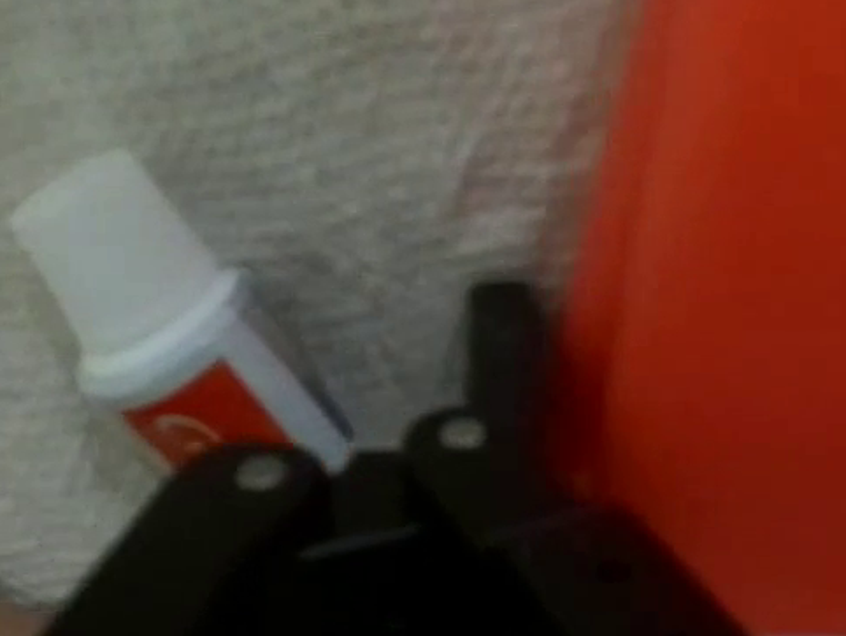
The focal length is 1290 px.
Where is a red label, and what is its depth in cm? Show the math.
Location: (206, 413)
Edge pixels: (160, 453), (256, 402)
Apparent size = √((256 - 160)² + (453 - 402)²) = 109 px
Physical size ≈ 1.4 cm
Distance = focal length × physical size / apparent size = 1290 × 1.4 / 109 = 16.6 cm
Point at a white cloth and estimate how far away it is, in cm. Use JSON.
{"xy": [237, 41], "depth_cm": 15.4}
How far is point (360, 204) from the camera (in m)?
0.16
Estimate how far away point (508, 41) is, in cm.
15.1
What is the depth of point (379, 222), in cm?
16.2
